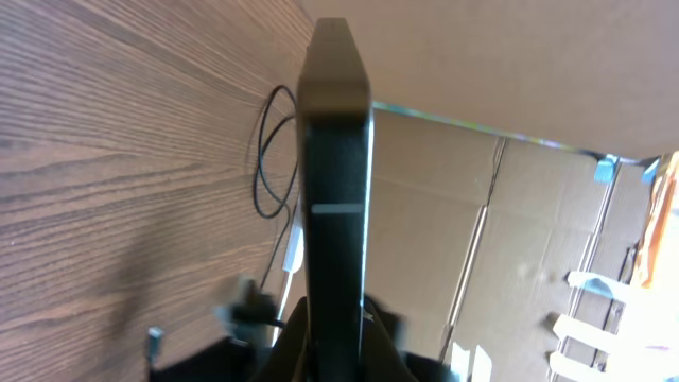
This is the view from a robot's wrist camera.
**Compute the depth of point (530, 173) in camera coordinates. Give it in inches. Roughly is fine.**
40 in

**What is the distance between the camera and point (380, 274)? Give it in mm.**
1108 mm

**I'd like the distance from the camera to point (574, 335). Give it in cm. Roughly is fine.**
98 cm

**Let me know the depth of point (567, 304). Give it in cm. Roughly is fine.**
99 cm

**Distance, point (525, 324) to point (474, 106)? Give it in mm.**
666 mm

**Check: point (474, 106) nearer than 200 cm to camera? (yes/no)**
yes

